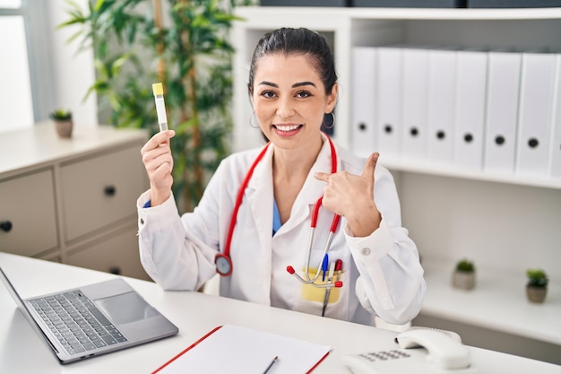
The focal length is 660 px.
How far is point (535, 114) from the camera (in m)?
1.896
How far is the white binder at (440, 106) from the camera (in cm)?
203.9
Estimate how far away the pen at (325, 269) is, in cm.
147.9
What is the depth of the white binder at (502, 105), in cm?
195.0
